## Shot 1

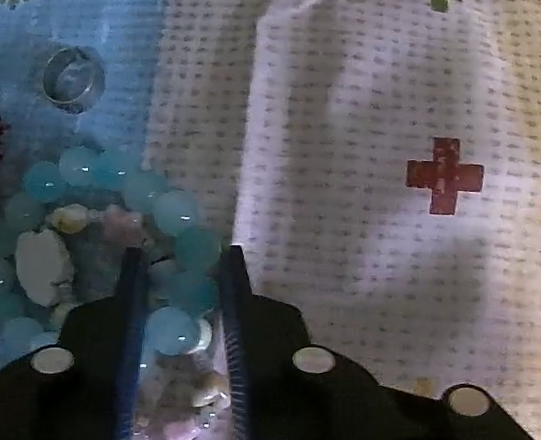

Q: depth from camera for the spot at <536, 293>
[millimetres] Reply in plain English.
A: 118 mm, roughly.
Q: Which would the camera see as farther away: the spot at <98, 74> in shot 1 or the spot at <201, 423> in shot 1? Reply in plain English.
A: The spot at <98, 74> in shot 1.
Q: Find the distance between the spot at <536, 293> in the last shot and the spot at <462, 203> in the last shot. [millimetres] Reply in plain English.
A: They're about 32 mm apart.
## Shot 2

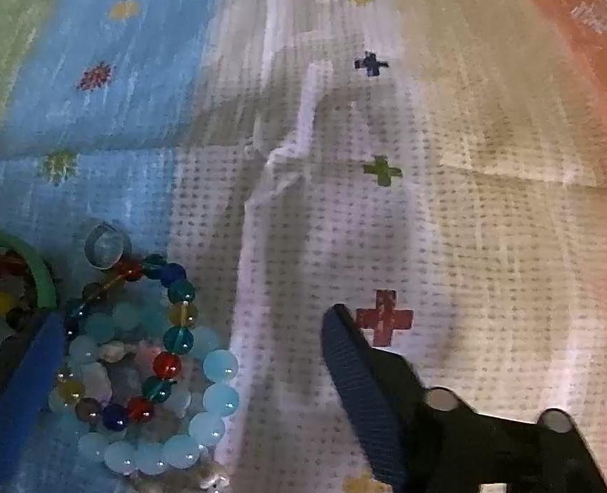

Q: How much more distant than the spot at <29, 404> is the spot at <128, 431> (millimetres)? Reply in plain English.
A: Just about 57 mm.
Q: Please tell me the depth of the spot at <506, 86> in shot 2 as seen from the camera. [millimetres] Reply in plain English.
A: It's roughly 190 mm from the lens.
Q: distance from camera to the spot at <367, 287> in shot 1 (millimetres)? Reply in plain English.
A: Looks like 121 mm.
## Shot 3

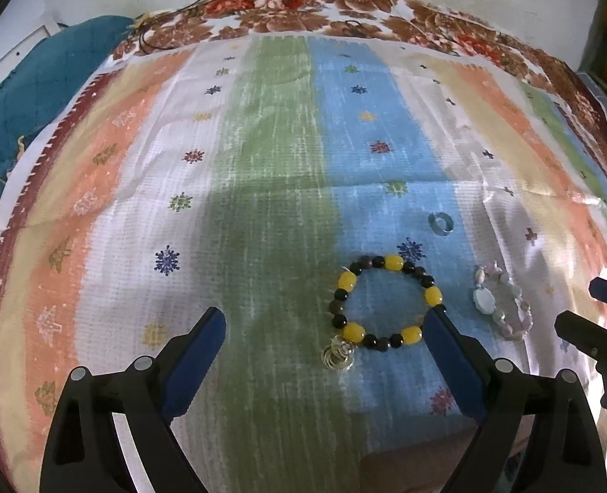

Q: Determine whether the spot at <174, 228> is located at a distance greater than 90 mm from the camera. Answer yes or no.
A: Yes.
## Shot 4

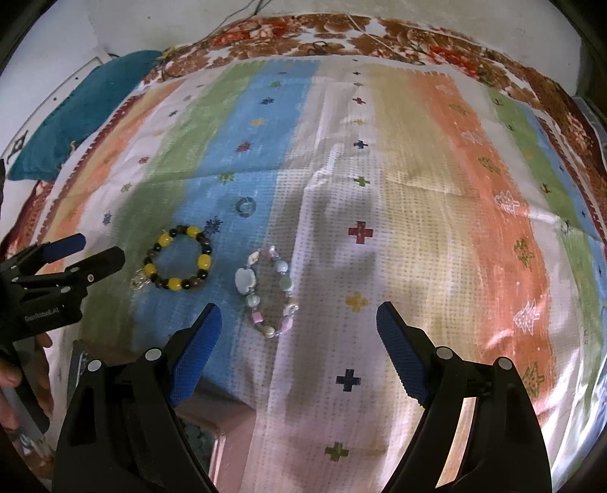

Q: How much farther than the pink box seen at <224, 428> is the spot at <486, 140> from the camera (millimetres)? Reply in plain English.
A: Roughly 164 mm.
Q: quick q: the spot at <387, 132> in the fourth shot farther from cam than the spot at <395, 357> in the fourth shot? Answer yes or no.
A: Yes.
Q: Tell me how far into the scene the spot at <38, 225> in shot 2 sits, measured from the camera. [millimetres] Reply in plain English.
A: Roughly 167 mm from the viewpoint.
